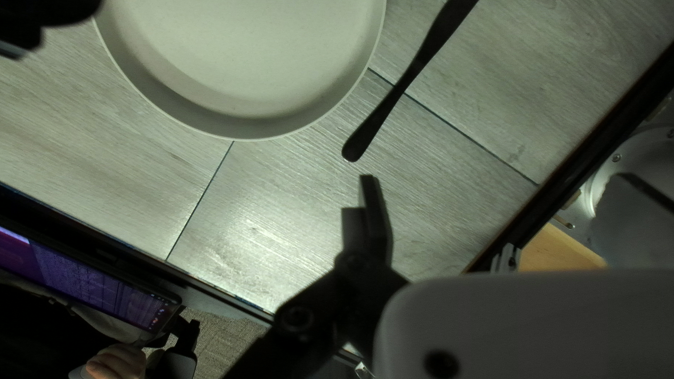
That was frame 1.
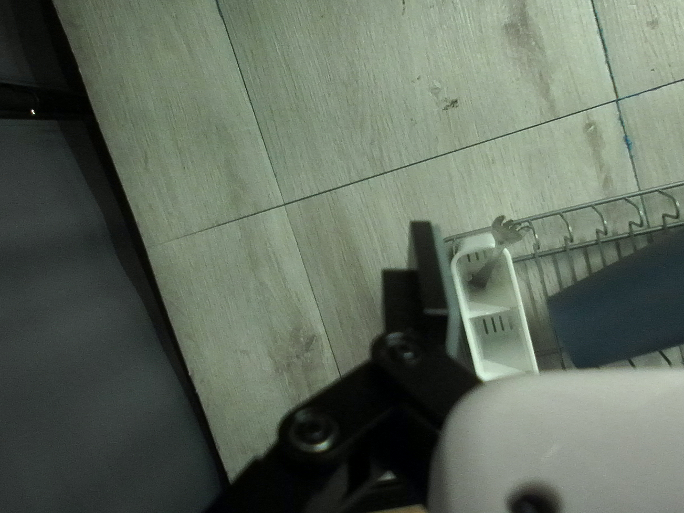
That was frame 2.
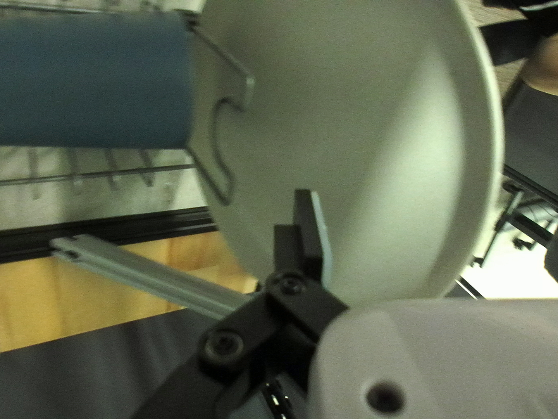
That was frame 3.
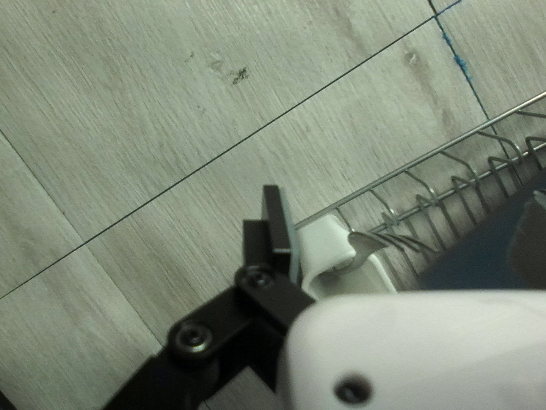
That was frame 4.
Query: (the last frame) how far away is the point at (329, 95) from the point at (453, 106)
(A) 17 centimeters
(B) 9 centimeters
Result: B
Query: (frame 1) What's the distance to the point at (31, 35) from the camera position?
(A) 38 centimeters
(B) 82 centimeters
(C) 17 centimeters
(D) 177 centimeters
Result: C
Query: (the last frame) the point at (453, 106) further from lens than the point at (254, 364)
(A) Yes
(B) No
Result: A
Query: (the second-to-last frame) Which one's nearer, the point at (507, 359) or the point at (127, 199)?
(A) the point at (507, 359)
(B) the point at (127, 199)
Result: A
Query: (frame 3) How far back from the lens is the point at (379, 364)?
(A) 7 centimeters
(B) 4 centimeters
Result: A
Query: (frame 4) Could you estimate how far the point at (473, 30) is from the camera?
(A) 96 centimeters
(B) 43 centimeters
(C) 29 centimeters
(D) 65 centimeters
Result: C
